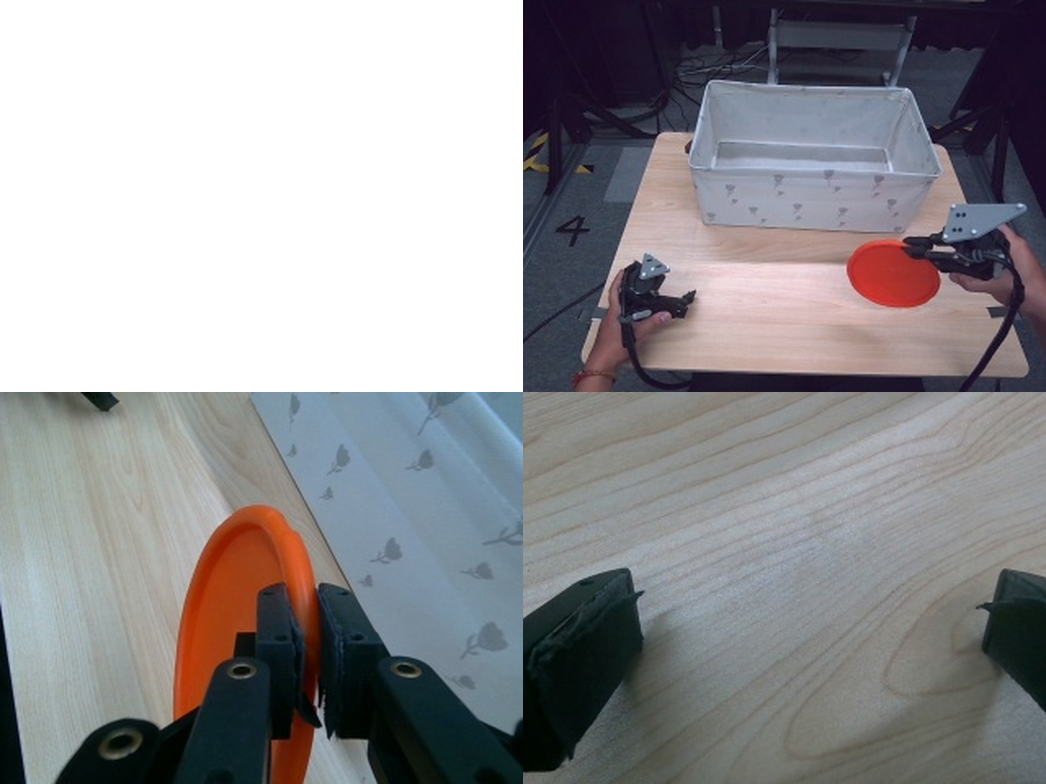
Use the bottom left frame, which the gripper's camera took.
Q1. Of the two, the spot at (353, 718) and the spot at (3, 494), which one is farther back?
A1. I think the spot at (3, 494).

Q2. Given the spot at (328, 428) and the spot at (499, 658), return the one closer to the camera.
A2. The spot at (499, 658), by the look of it.

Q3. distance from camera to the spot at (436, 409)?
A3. Depth: 8.3 inches.

